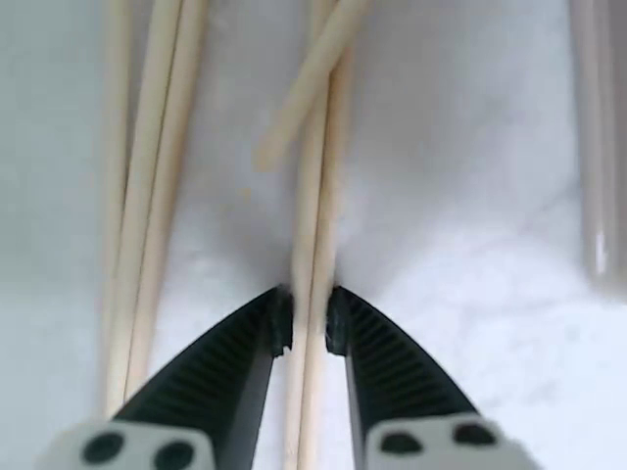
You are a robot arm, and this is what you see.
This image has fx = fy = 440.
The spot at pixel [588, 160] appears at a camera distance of 4.7 inches.
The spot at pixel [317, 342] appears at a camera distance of 5.4 inches.
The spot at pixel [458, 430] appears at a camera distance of 3.0 inches.
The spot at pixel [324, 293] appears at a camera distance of 5.3 inches.
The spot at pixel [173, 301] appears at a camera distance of 5.7 inches.
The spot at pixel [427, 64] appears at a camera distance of 4.4 inches.
